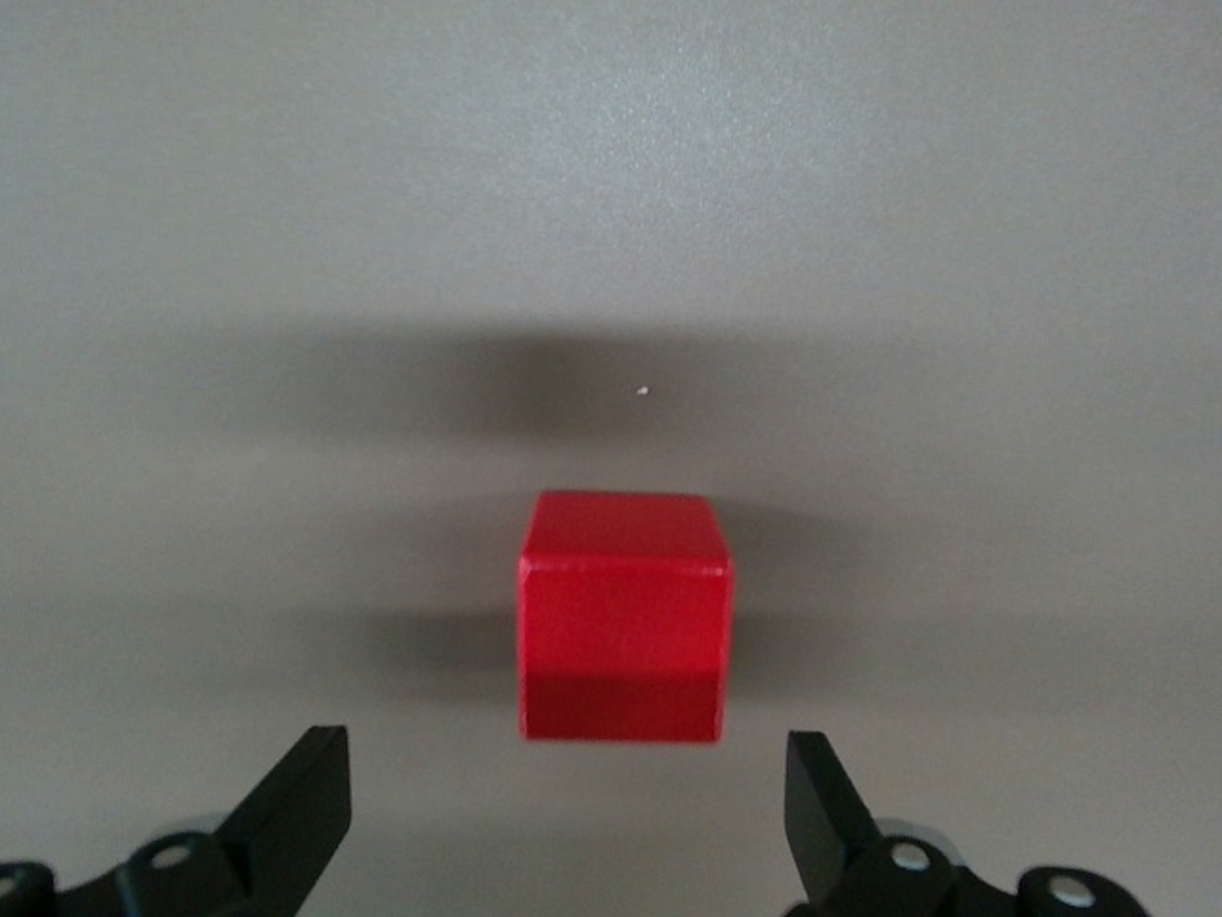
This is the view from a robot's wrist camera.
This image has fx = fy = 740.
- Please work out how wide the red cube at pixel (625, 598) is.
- 4.9 centimeters
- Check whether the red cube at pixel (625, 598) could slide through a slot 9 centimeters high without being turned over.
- Yes
